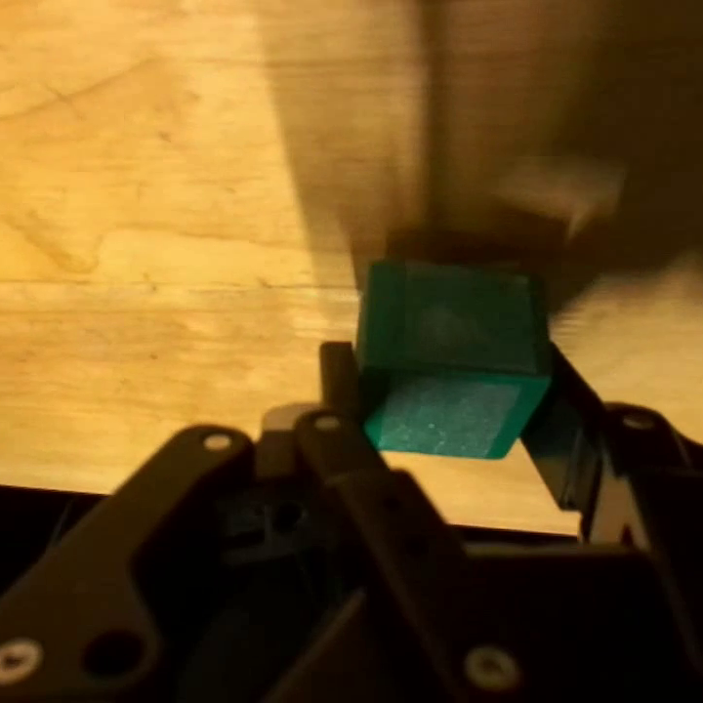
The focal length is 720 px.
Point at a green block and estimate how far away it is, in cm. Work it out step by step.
Location: (453, 316)
Endpoints: (354, 351), (549, 370)
Size in the image = sqrt((549 - 354)**2 + (370 - 351)**2) = 196 px
Real size ~ 3.9 cm
Depth = focal length * real size / size in the image = 720 * 3.9 / 196 = 14.3 cm
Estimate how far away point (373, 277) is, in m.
0.155
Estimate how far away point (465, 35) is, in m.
0.131
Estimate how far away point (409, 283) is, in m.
0.154
